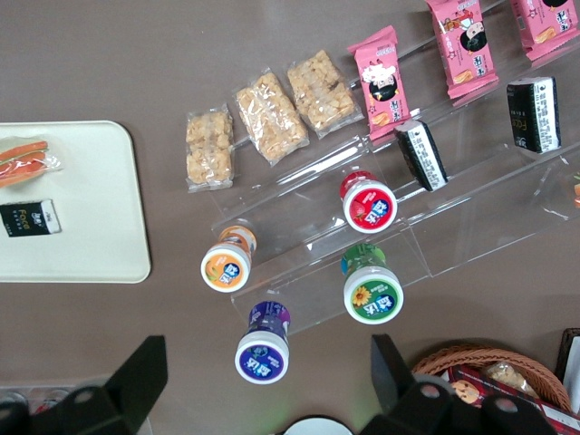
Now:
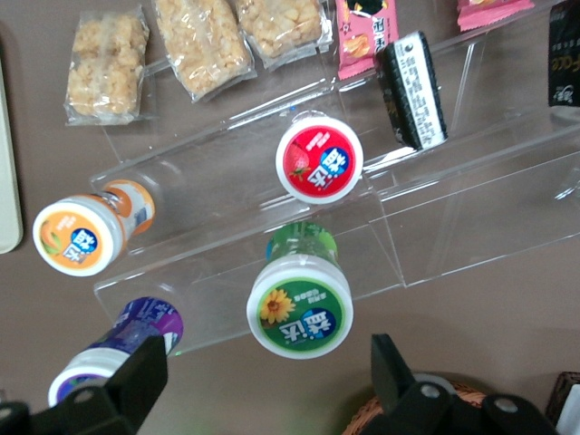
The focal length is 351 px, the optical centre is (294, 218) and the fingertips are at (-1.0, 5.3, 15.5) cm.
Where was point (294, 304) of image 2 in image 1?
[370, 294]
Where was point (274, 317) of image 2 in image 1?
[360, 302]
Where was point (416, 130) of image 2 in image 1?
[427, 180]
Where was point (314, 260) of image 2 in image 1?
[378, 268]
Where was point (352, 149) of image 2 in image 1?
[389, 199]
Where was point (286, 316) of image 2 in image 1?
[367, 301]
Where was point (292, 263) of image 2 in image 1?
[366, 272]
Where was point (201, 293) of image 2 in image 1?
[299, 295]
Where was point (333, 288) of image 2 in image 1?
[391, 283]
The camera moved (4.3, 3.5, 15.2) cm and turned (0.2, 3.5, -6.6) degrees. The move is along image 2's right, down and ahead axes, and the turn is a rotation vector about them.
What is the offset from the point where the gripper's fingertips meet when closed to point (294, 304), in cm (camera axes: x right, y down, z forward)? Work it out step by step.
In image 1: (370, 294)
Lens distortion: small
Corrected for the turn = (370, 294) rotated by (-0.2, -3.5, 6.6) degrees = (339, 301)
Disparity in x = 339 - 294 = 45 px
Pixels from centre = 339 - 294 = 45 px
Depth = (focal length * move right - pixels from centre * move ahead) / disparity = (351 * 4.3 - 45 * 15.2) / 45 = (1509.3 - 684) / 45 = 825.3 / 45 = 18.3 cm
Right of the camera = (x - centre x) * depth / focal length = (294 - 294) * 18.3 / 351 = 0.0 cm
Down from the camera = (y - centre y) * depth / focal length = (304 - 218) * 18.3 / 351 = 4.5 cm
From the fingertips = (right, down, depth) - fingertips = (0.0, 4.5, 18.3) - (-1.0, 5.3, 15.5) = (1.0, -0.8, 2.8) cm
Would closing now pinch that exact spot? no
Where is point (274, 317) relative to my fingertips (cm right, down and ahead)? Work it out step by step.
In image 1: (360, 302)
Lens distortion: small
Corrected for the turn = (360, 302) rotated by (-0.2, -3.5, 6.6) degrees = (328, 308)
Disparity in x = 328 - 274 = 54 px
Pixels from centre = 328 - 294 = 34 px
Depth = (focal length * move right - pixels from centre * move ahead) / disparity = (351 * 4.3 - 34 * 15.2) / 54 = (1509.3 - 516.8) / 54 = 992.5 / 54 = 18.4 cm
Right of the camera = (x - centre x) * depth / focal length = (274 - 294) * 18.4 / 351 = -1.0 cm
Down from the camera = (y - centre y) * depth / focal length = (317 - 218) * 18.4 / 351 = 5.2 cm
From the fingertips = (right, down, depth) - fingertips = (-1.0, 5.2, 18.4) - (-1.0, 5.3, 15.5) = (0.0, -0.1, 2.9) cm
Would closing now pinch that exact spot? no
